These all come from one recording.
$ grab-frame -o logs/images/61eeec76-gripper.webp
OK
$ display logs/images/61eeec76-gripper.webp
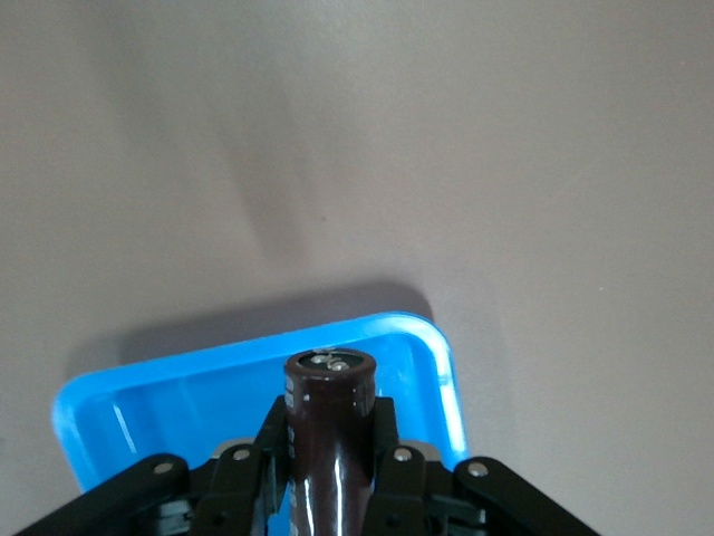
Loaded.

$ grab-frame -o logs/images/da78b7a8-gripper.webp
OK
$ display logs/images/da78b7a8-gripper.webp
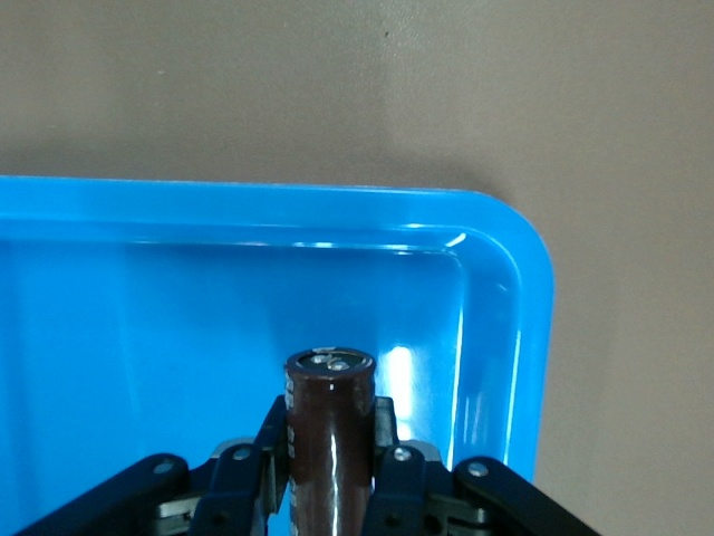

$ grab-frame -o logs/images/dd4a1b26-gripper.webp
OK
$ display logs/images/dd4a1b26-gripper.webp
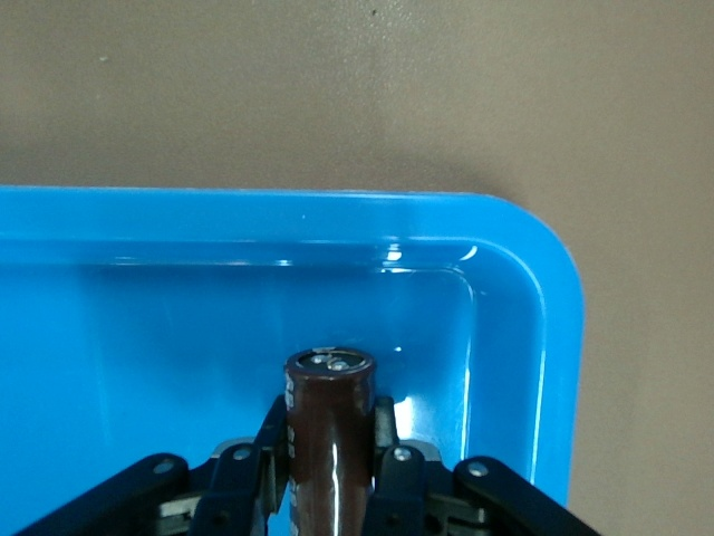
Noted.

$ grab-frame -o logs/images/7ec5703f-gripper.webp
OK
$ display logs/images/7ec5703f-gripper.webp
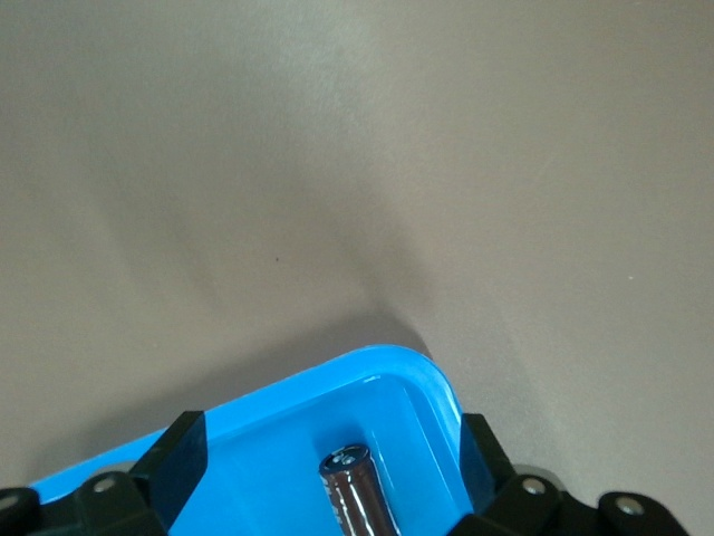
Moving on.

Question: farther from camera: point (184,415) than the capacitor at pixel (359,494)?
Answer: no

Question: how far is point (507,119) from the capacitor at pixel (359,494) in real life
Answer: Roughly 212 mm.

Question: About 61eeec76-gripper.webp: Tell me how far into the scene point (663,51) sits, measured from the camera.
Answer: Close to 257 mm.

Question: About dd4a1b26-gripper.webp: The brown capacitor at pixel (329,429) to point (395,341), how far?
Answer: Somewhere around 41 mm.

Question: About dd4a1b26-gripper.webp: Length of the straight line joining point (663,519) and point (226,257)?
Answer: My estimate is 196 mm.

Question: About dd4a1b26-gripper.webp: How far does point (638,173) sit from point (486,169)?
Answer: Estimated: 54 mm.

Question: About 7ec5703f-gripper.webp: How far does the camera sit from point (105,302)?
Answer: Looks like 253 mm.

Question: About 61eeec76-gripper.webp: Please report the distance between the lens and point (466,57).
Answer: Point (466,57) sits about 256 mm away.

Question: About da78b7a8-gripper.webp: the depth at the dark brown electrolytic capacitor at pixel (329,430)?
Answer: That's 125 mm.

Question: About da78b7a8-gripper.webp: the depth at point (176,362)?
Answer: About 186 mm.

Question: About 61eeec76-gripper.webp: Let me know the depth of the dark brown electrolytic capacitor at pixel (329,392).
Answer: Close to 127 mm.

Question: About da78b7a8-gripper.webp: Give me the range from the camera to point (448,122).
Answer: Approximately 171 mm.

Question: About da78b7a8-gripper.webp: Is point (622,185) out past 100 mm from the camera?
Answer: yes

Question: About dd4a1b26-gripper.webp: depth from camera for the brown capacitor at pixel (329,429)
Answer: Looks like 125 mm.

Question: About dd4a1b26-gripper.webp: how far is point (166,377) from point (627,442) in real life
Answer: Estimated: 174 mm.

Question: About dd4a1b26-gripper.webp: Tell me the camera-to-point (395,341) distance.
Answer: It's roughly 154 mm from the lens.

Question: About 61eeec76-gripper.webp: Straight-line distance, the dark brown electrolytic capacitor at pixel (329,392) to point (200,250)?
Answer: approx 189 mm

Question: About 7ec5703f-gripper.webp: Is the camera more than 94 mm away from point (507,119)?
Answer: yes

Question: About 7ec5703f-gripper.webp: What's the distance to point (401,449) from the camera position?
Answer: It's about 244 mm away.

